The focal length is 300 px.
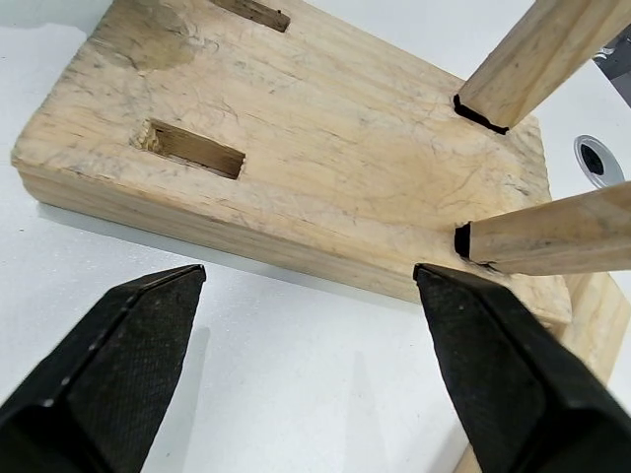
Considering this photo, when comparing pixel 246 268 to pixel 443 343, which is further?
pixel 246 268

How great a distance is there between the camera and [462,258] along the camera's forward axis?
13.6cm

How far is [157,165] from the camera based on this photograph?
0.107 metres

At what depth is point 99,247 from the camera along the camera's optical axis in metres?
0.117

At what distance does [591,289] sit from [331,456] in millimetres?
172

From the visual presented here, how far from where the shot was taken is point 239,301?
4.99 inches

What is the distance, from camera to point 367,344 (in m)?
0.139

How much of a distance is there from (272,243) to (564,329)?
0.157m

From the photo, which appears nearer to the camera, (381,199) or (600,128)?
(381,199)

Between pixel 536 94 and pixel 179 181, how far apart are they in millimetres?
179

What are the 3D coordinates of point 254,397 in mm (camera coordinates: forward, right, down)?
(117, -22, 55)

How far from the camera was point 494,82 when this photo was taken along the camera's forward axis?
0.498ft

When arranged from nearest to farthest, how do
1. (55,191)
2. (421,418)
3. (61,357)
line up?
(61,357), (55,191), (421,418)

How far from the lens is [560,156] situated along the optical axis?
0.237 metres

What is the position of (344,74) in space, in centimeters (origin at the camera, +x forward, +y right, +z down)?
(15.1, 1.7, -9.2)

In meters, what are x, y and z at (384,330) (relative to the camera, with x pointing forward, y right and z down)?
(0.143, 0.035, 0.036)

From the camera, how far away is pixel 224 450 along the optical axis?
10.8 centimetres

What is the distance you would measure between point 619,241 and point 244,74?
14.8 centimetres

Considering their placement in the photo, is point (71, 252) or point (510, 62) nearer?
point (71, 252)

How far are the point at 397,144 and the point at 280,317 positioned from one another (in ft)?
0.329

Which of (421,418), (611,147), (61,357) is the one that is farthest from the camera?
(611,147)

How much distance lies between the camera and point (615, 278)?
0.685 feet

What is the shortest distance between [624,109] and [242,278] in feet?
1.391
